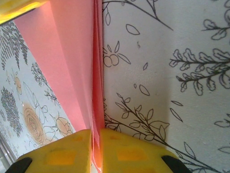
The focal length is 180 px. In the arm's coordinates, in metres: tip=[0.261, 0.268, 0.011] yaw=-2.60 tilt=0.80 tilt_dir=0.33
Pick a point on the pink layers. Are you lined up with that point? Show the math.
Pink layers: pixel (77, 52)
Spot straight below the gripper: (100, 134)
Offset right in the picture ≈ -0.012 m
Offset up in the picture ≈ 0.044 m
Picture right, in the arm's axes = (cos(yaw), sin(yaw)) = (cos(-2.60), sin(-2.60)) = (-0.857, -0.516)
Picture up, in the arm's axes = (-sin(yaw), cos(yaw)) = (0.516, -0.857)
Move = offset right × picture right + offset up × picture up = -0.012 × (-0.857, -0.516) + 0.044 × (0.516, -0.857) = (0.033, -0.032) m
Target = tip + move = (0.261, 0.268) + (0.033, -0.032) = (0.294, 0.236) m
Length of the move = √(0.033² + (-0.032)²) = 0.046 m
Lined up (within 0.02 m)? 0.046 ≥ 0.02, so no
